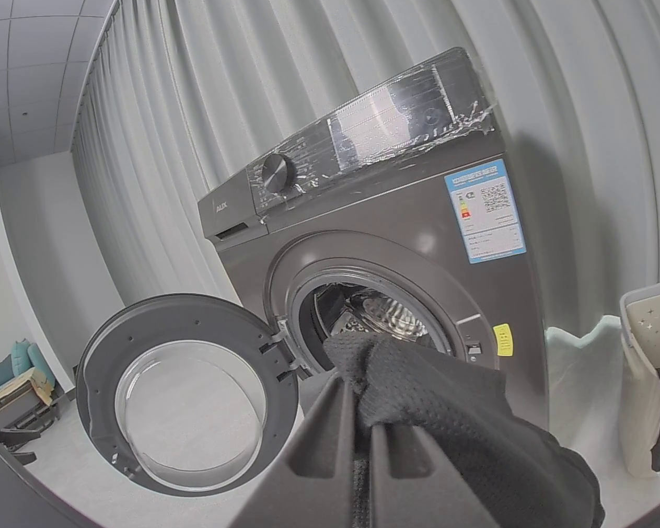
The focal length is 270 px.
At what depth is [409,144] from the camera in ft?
0.881

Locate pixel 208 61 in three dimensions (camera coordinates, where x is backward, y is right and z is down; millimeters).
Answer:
(-1013, -597, -922)

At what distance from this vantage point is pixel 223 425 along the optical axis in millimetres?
513

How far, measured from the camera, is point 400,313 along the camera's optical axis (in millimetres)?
775

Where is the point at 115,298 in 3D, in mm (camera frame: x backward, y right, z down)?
(-3088, -2818, 522)

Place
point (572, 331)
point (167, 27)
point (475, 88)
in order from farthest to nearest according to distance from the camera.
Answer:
point (167, 27) → point (572, 331) → point (475, 88)

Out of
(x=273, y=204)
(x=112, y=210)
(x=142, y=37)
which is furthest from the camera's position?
(x=112, y=210)

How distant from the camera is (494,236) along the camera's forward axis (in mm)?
270

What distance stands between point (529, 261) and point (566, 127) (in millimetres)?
611

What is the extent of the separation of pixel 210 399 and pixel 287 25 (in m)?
1.171

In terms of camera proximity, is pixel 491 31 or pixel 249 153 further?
pixel 249 153

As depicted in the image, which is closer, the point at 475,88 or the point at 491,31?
the point at 475,88

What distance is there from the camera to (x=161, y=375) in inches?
17.94

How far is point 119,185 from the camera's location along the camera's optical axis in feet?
6.763

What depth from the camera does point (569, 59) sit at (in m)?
0.430

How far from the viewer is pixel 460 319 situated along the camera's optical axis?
13.75 inches

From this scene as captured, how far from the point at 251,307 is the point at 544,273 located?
0.863 metres

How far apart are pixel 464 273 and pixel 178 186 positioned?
1638 mm

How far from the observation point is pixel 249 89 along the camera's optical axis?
38.43 inches

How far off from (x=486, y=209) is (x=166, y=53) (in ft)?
5.954

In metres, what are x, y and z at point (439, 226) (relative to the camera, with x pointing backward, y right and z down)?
(-0.301, 0.129, -0.043)

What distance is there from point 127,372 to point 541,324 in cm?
66.0
